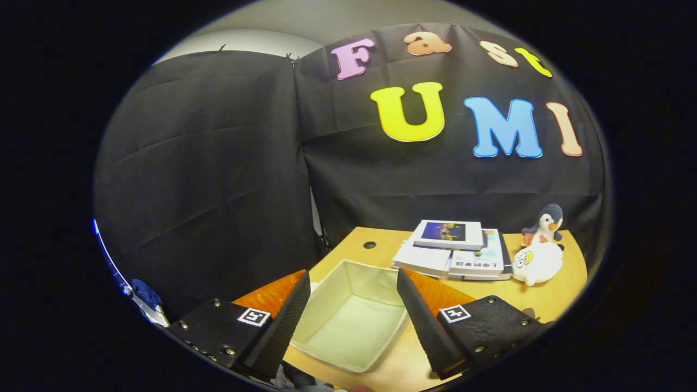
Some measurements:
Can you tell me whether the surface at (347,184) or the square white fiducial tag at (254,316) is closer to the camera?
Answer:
square white fiducial tag at (254,316)
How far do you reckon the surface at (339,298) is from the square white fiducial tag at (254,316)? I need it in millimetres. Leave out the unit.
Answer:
426
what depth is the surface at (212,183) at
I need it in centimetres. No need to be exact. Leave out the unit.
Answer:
54
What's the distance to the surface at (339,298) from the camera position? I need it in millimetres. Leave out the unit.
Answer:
419
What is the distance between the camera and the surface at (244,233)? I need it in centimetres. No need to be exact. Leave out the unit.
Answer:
70
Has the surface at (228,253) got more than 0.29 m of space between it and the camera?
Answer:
Yes.
